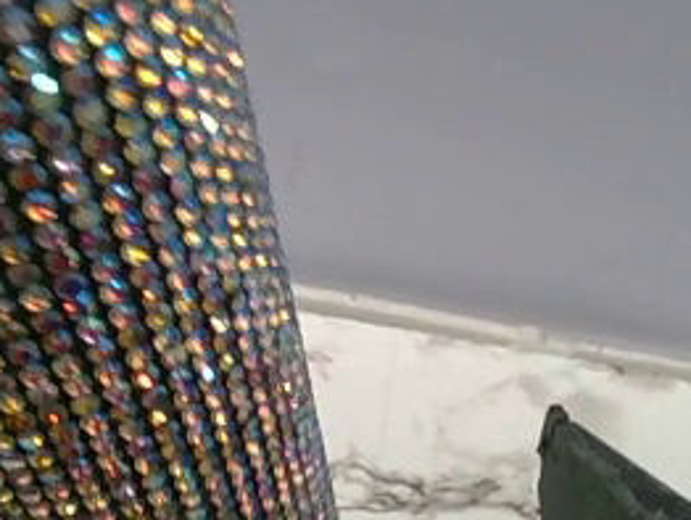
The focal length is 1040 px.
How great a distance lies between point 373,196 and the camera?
41.2 cm

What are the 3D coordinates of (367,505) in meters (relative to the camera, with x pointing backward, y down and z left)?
(-0.379, 0.091, -0.008)

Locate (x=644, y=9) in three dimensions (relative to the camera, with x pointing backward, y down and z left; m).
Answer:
(-0.335, -0.080, -0.096)

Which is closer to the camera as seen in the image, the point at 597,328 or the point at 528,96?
the point at 528,96

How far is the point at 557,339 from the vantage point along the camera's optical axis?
0.441 m

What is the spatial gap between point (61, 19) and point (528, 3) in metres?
0.293

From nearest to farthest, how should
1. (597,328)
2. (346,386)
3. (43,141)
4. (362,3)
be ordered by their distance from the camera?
1. (43,141)
2. (362,3)
3. (346,386)
4. (597,328)

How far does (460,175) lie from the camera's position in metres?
0.398

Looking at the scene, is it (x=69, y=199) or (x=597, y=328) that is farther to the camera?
(x=597, y=328)

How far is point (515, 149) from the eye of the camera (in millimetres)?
385

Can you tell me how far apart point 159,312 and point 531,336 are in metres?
0.375

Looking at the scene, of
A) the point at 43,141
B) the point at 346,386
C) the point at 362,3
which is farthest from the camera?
the point at 346,386

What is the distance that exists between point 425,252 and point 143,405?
0.352 metres

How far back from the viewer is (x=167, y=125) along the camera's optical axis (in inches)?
2.88

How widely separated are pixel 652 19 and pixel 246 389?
28.5 cm

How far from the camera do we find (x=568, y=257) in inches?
16.58

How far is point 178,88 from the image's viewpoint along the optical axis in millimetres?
73

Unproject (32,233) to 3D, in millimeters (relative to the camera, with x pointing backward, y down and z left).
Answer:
(-70, -2, 21)

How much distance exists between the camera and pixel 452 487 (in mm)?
388

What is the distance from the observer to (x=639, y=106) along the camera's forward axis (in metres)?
0.363

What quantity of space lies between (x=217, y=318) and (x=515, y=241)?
0.346m

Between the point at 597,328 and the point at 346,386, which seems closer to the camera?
the point at 346,386
